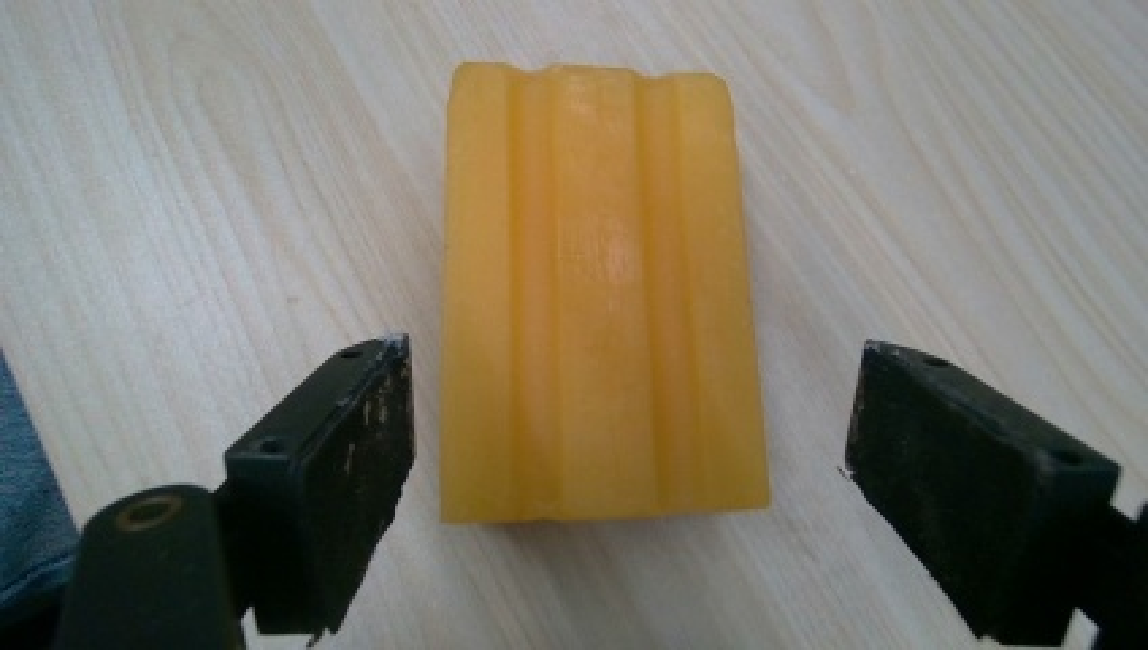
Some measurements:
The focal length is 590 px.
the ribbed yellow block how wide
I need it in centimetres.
6.9 centimetres.
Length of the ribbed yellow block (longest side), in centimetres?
10.5 centimetres.
